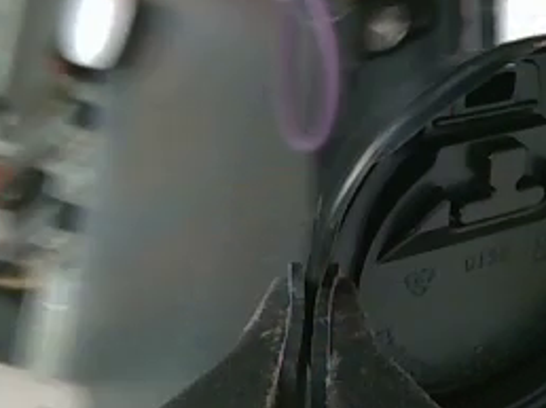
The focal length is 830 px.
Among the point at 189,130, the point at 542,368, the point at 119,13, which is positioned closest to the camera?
the point at 542,368

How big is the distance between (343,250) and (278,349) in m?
0.04

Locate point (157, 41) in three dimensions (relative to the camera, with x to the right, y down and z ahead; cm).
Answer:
(-11.2, -16.1, 83.1)

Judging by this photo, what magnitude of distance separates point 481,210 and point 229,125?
0.51 meters

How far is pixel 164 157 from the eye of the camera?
750 mm

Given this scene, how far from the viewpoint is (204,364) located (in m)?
0.61

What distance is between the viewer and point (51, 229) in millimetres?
885

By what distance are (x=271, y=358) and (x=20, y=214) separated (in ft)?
3.05

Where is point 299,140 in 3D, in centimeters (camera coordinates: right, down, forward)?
(1.9, -4.3, 56.7)

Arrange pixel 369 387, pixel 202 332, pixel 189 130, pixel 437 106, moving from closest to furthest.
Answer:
pixel 369 387 < pixel 437 106 < pixel 202 332 < pixel 189 130

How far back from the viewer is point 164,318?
67.6cm

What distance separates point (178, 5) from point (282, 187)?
1.012 feet

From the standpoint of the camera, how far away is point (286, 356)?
0.346 ft

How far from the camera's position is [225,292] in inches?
23.88

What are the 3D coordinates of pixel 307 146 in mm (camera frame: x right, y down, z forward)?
(24, -38, 557)

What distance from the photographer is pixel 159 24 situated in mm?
837

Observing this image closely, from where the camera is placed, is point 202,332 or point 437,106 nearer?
point 437,106

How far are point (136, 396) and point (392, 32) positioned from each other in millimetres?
361

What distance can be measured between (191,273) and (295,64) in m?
0.18

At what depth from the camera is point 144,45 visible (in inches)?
33.66

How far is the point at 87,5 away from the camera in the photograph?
0.88 metres

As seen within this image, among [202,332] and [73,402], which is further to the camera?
[73,402]
